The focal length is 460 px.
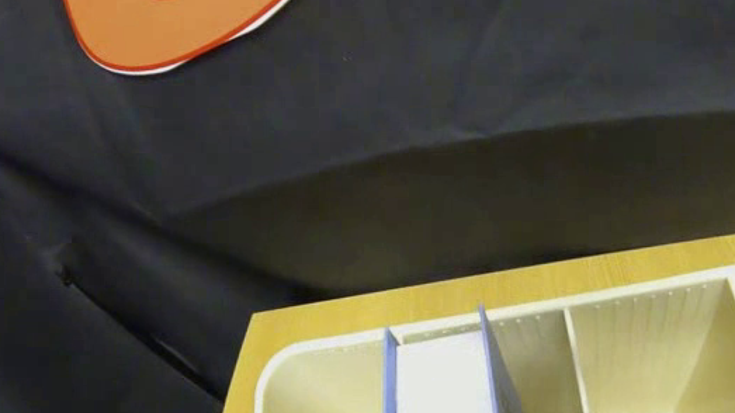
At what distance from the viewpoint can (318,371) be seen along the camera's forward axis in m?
0.216

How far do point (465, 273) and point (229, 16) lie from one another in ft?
1.141

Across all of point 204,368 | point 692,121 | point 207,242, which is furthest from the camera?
point 204,368

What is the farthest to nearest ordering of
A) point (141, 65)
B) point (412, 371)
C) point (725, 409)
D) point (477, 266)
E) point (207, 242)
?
point (207, 242) → point (477, 266) → point (141, 65) → point (725, 409) → point (412, 371)

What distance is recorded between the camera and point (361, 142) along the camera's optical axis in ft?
1.184

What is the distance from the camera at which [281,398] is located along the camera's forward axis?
20.4 centimetres

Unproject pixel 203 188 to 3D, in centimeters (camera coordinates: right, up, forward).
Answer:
(-16.2, 2.6, 42.0)

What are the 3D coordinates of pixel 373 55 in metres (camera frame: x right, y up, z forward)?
(-0.002, 0.129, 0.318)

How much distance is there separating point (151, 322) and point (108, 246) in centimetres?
15.7

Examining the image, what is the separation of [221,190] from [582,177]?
324mm

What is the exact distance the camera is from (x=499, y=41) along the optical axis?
289 mm

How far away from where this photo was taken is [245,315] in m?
0.573

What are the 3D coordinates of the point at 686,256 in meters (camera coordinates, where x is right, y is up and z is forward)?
(0.302, -0.040, 0.344)

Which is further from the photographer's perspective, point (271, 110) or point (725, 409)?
point (271, 110)

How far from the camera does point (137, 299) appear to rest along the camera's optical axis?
560 millimetres

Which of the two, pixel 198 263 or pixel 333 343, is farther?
pixel 198 263

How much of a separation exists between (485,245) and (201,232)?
11.76 inches

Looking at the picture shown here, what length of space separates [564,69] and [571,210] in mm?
143

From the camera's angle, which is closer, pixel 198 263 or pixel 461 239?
pixel 461 239

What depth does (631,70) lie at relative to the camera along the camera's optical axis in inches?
10.66

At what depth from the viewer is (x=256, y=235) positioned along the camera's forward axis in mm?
452

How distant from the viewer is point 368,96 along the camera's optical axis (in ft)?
1.107

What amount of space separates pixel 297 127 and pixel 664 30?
0.291 metres
